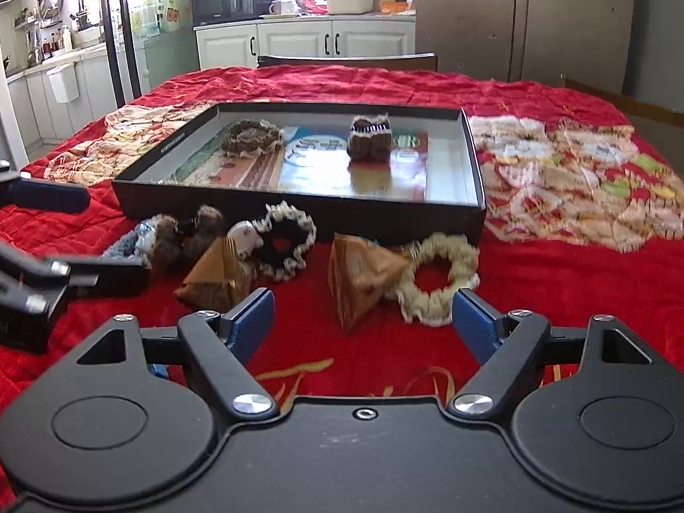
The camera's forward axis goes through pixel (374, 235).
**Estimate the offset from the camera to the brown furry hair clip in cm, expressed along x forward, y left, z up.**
(37.0, -0.5, 6.4)

